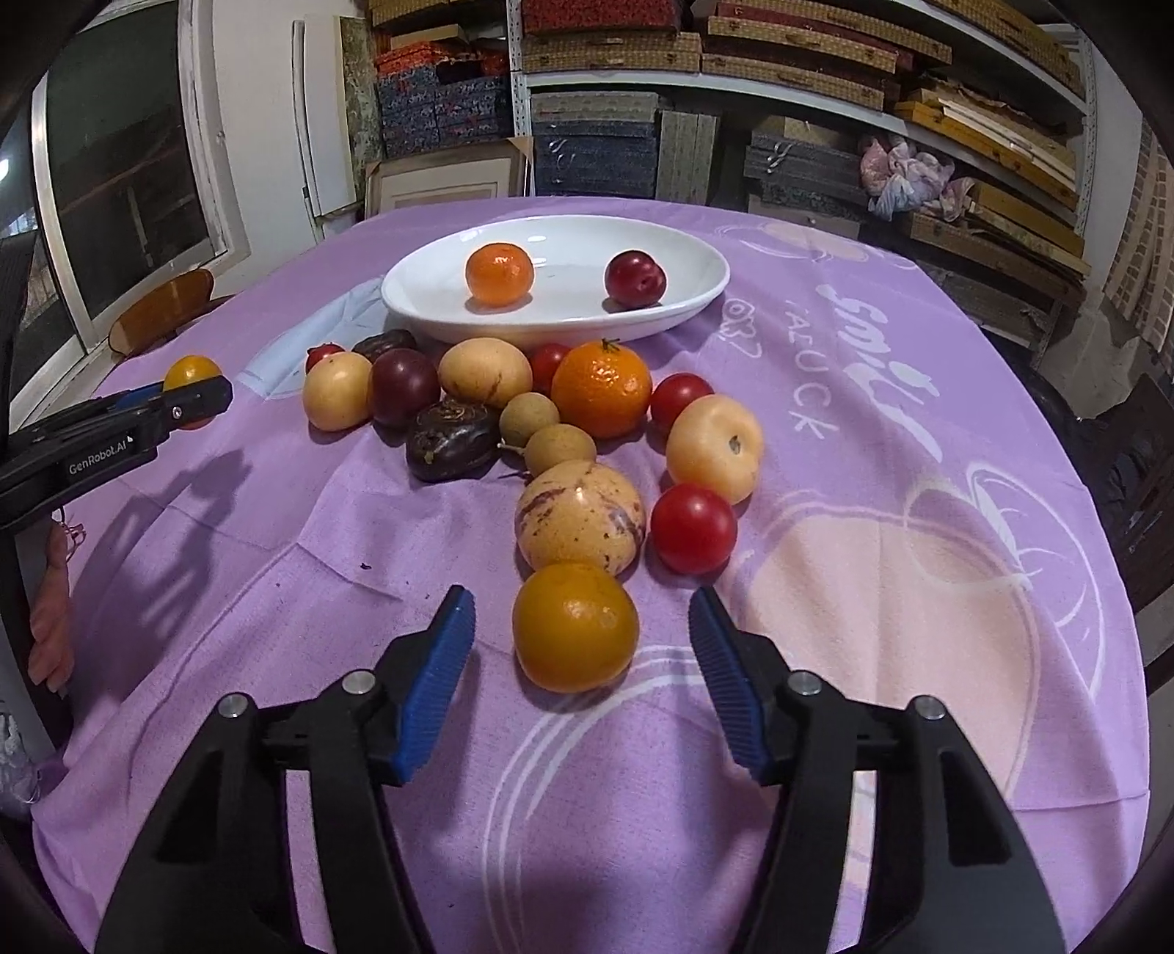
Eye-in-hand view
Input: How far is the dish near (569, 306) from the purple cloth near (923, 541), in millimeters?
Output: 265 millimeters.
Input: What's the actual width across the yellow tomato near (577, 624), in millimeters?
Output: 35 millimeters.
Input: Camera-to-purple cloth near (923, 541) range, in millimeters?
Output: 162 millimeters.
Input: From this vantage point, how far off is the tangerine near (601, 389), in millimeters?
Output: 192 millimeters.
